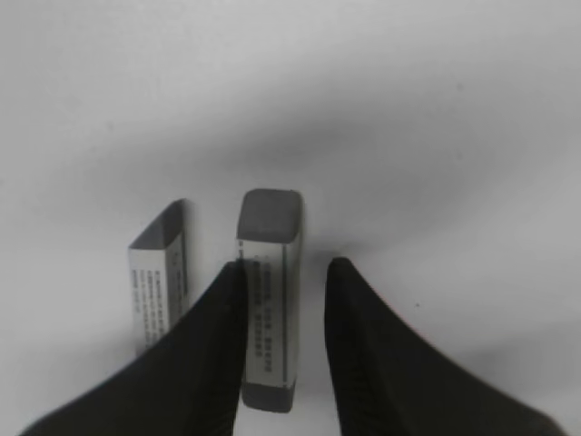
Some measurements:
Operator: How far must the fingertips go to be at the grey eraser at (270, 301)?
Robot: 5 millimeters
